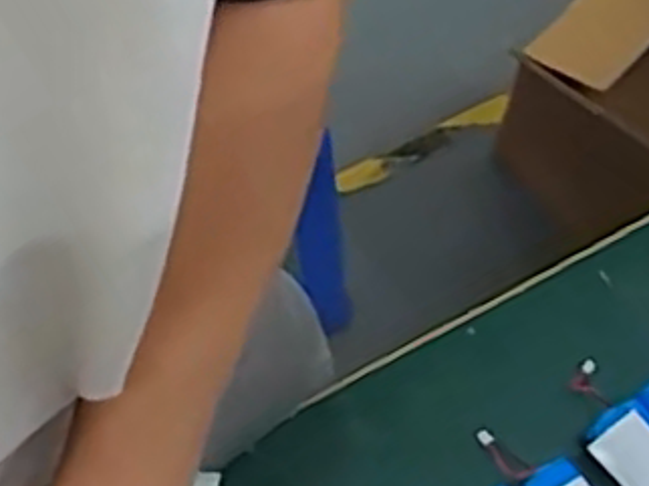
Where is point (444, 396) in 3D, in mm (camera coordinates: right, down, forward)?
(66, 84, 635)

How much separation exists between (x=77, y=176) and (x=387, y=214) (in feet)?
3.86

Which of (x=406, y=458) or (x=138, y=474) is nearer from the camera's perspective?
(x=138, y=474)

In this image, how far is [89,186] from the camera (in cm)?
31.0

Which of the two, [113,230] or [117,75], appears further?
[113,230]

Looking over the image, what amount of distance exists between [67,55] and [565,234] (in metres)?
1.20

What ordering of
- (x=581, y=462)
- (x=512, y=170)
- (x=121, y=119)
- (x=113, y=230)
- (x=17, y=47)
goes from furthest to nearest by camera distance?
(x=512, y=170) > (x=581, y=462) > (x=113, y=230) > (x=121, y=119) > (x=17, y=47)

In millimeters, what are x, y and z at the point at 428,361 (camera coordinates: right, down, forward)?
(58, 67, 647)

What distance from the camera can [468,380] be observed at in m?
0.64

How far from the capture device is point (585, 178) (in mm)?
1435

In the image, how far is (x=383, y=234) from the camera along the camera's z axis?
1.46 meters

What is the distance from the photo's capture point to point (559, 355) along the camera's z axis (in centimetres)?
64.8

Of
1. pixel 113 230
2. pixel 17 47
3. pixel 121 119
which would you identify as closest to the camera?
pixel 17 47

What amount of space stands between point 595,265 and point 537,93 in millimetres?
842

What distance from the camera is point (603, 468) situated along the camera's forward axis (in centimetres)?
60.4

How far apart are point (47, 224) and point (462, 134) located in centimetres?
122.7

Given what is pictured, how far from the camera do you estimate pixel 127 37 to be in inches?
10.71

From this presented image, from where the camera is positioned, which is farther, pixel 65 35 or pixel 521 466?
pixel 521 466

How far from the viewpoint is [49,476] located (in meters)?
0.44

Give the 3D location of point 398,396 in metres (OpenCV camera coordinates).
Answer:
(0.040, 0.084, 0.632)

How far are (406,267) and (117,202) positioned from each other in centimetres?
113.1

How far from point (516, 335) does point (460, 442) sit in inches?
3.03

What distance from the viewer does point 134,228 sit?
0.33m
